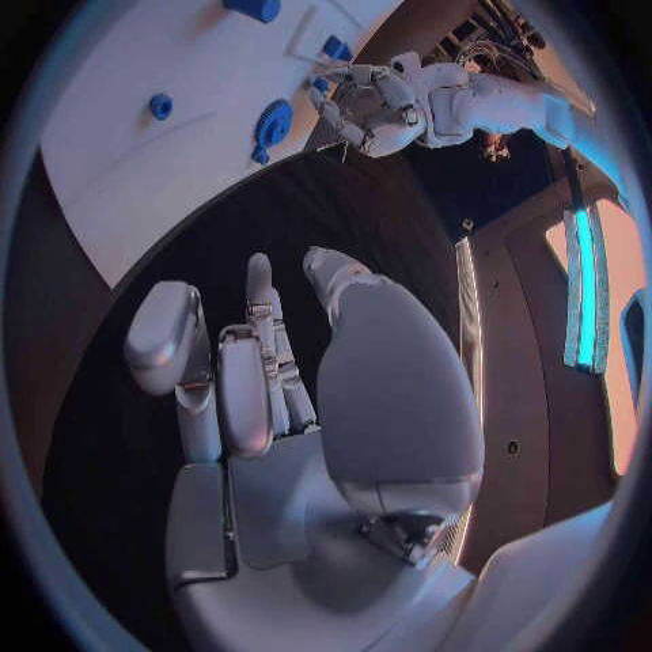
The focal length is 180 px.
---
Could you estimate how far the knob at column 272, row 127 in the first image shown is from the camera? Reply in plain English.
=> The depth is 7.1 in.
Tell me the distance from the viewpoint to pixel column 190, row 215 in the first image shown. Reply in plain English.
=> Depth: 7.4 in.
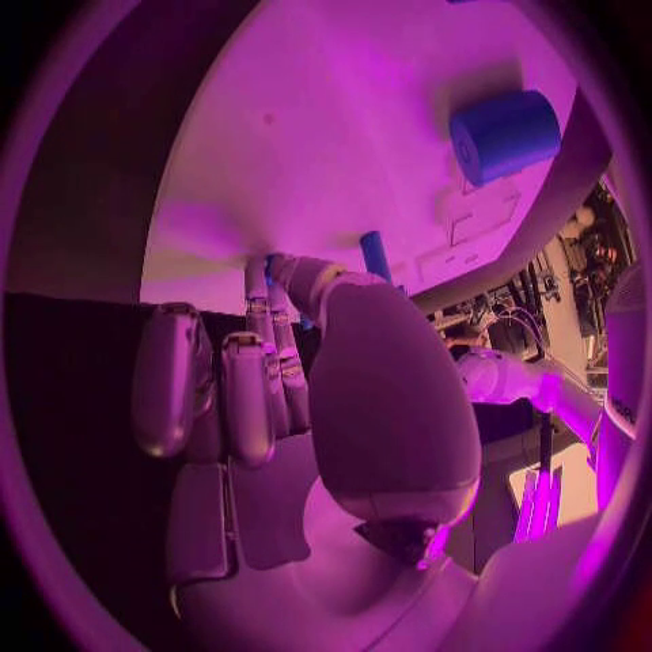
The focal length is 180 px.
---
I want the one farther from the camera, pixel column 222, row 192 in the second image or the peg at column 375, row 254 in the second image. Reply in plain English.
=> Farther: the peg at column 375, row 254 in the second image
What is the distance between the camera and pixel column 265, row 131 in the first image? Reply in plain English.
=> The depth is 7.1 in.
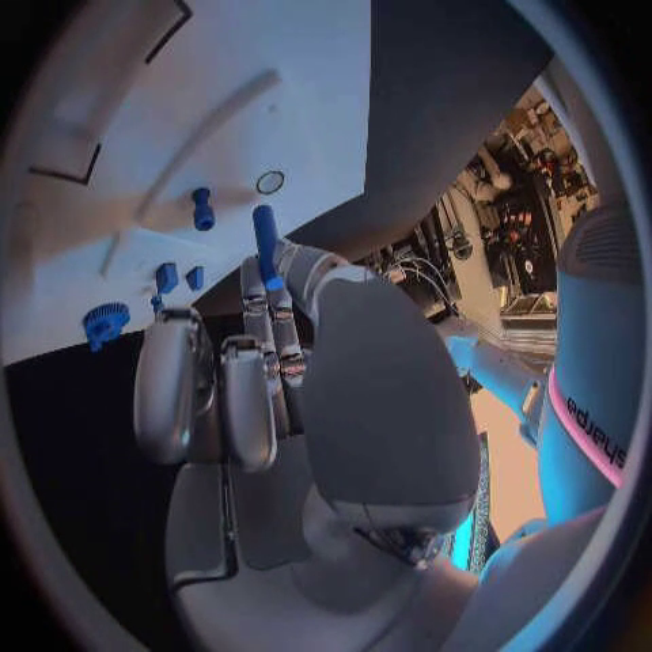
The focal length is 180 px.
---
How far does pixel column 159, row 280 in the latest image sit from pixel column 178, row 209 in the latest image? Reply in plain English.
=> Roughly 2.8 in in a straight line.
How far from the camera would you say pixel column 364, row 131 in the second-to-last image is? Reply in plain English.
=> Close to 2.5 in.
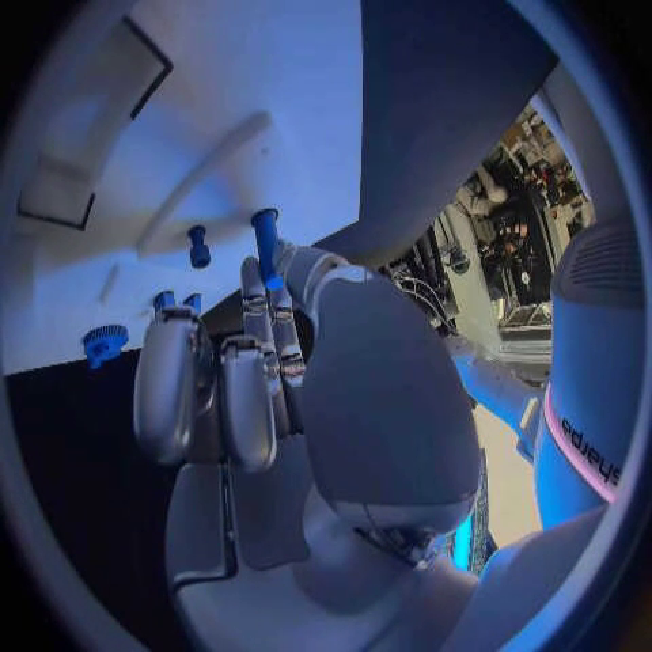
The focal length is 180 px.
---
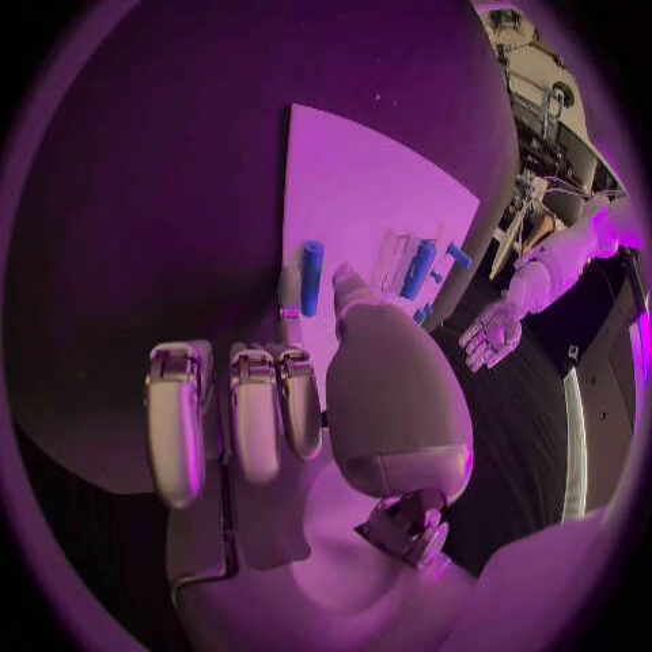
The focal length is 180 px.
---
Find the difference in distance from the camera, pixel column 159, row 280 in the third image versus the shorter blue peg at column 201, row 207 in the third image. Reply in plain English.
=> Just about 1.5 in.
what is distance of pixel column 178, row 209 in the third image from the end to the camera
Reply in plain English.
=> Roughly 3.7 in from the viewpoint.
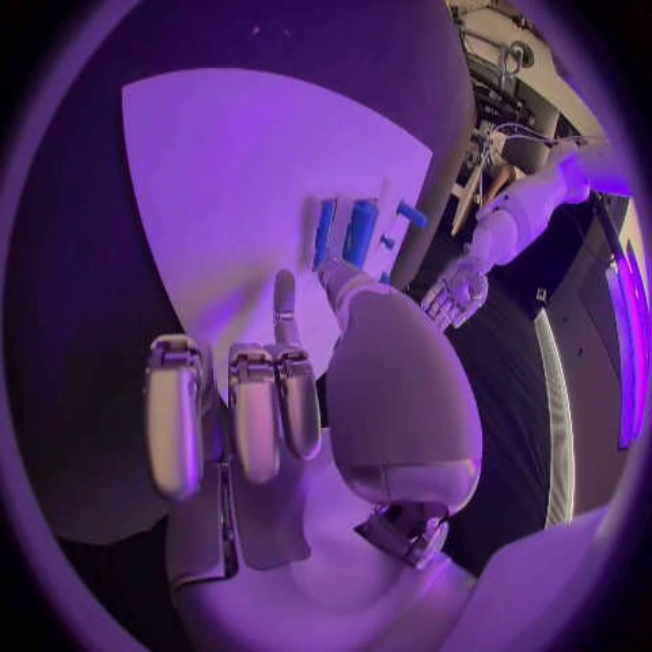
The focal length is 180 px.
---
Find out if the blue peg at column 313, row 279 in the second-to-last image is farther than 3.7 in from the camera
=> yep
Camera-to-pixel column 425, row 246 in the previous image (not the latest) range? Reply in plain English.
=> Depth: 7.0 in.
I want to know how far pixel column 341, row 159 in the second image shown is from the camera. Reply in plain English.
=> Pixel column 341, row 159 in the second image shown sits about 3.0 in away.
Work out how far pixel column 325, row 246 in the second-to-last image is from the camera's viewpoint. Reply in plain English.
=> 5.5 in from the camera.
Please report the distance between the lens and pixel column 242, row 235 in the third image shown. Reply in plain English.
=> That's 6.9 in.
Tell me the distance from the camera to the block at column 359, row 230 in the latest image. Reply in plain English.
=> 6.3 in.
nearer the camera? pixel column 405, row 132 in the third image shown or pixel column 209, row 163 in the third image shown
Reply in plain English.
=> Pixel column 209, row 163 in the third image shown.
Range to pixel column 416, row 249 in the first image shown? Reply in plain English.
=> Approximately 53.4 in.
